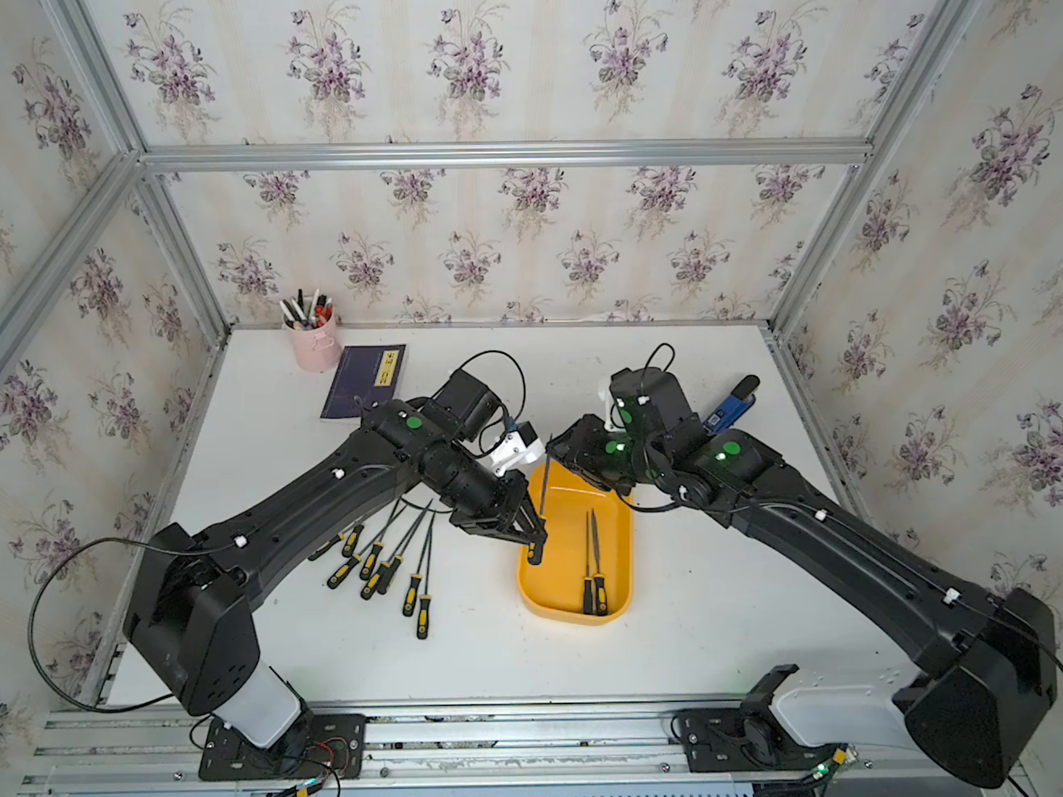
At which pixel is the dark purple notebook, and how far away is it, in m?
(383, 363), 1.144 m
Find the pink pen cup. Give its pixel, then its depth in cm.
(313, 325), 105.6 cm
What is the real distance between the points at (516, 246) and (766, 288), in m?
0.54
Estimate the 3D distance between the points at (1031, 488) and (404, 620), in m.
0.83
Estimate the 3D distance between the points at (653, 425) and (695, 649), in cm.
43.4
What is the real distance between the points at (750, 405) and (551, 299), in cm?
43.8
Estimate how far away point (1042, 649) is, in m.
0.42
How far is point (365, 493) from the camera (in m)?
0.52
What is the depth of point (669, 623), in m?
0.85
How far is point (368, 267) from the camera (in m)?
1.17
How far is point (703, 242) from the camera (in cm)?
113.9
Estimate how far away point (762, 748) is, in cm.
66.3
